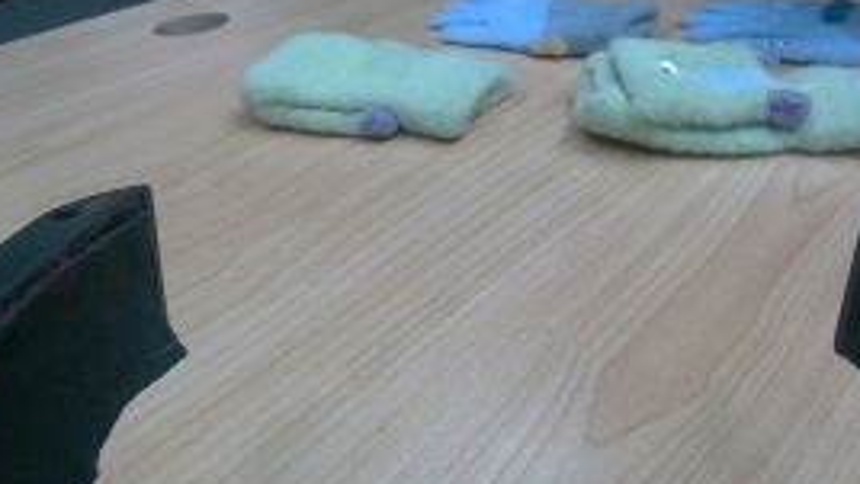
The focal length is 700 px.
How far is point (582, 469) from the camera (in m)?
0.152
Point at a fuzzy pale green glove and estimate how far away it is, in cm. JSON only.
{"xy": [675, 97], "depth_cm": 25.6}
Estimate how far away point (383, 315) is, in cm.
20.0
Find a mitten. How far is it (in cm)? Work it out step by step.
Position in the image: (338, 84)
Edges: (245, 77), (508, 96)
Span in the image = √((508 - 245)² + (96 - 77)²) = 264 px
Real span ≈ 11.8 cm
Distance from the camera = focal length · real span / span in the image = 700 · 11.8 / 264 = 31.3 cm
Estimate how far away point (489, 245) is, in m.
0.226
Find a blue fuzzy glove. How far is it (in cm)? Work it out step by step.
Position in the image: (543, 24)
Edges: (442, 12), (652, 34)
Span in the image = √((652 - 442)² + (34 - 12)²) = 211 px
Real span ≈ 12.6 cm
Distance from the camera = focal length · real span / span in the image = 700 · 12.6 / 211 = 41.8 cm
